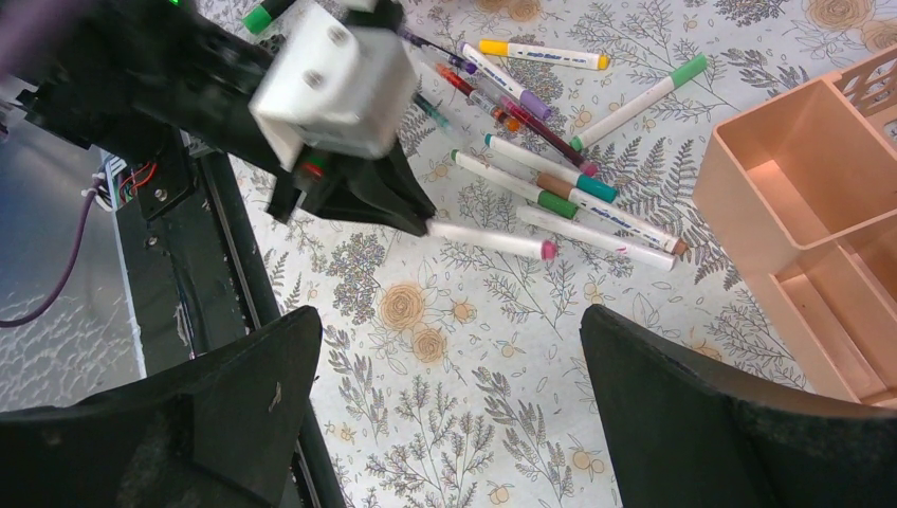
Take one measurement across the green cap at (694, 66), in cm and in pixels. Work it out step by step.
Real size ≈ 3.2 cm
Opposite edges: (673, 81), (706, 59)
Size in the image = √((706 − 673)² + (81 − 59)²) = 40 px
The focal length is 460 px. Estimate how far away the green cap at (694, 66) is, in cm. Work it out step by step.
Depth = focal length × real size ÷ size in the image = 460 × 3.2 ÷ 40 = 36.8 cm
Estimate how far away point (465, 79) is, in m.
0.44
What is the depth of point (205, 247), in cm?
48.0
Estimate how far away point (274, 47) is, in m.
0.54
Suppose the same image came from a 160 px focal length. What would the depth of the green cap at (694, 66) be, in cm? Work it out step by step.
Depth = focal length × real size ÷ size in the image = 160 × 3.2 ÷ 40 = 12.8 cm
